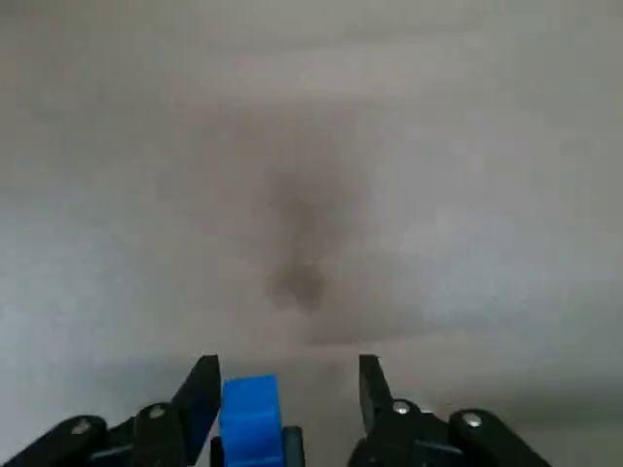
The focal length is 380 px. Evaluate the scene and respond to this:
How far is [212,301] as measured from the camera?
0.576 ft

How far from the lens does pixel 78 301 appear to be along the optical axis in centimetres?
17.3

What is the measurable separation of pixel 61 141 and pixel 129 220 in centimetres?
4.0

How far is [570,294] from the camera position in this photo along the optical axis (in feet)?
0.60

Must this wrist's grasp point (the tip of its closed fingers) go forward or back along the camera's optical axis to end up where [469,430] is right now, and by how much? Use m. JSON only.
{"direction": "back", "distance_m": 0.062}

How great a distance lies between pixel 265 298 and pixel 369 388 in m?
0.07

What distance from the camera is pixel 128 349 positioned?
18.2 centimetres

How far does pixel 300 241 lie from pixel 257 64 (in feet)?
0.24

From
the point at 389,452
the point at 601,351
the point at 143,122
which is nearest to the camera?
the point at 389,452

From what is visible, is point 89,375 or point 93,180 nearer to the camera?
point 93,180

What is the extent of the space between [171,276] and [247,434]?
0.273 ft

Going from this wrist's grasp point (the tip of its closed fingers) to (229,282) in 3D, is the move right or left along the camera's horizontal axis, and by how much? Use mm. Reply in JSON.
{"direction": "left", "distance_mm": 30}

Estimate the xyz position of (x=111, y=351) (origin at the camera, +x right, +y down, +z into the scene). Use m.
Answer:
(-0.098, 0.057, 0.182)

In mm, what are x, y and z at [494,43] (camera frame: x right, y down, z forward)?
(71, -75, 146)

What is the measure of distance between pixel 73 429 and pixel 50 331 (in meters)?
0.10

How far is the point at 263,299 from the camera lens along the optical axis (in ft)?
0.58

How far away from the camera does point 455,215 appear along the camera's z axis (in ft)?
0.55

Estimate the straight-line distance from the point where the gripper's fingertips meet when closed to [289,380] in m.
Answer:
0.04

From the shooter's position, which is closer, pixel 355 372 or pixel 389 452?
pixel 389 452

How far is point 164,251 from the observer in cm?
16.7

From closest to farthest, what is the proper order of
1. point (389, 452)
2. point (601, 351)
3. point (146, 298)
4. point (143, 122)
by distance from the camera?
point (389, 452) < point (143, 122) < point (146, 298) < point (601, 351)

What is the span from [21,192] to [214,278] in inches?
3.44

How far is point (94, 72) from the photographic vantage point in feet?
0.47

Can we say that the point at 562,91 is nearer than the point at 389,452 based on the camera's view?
No

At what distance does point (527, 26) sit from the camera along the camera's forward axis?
145 millimetres

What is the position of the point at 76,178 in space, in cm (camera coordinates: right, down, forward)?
(-9.9, -2.4, 15.6)

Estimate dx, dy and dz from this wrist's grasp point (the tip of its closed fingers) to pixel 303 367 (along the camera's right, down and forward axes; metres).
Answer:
(0.004, 0.012, 0.033)
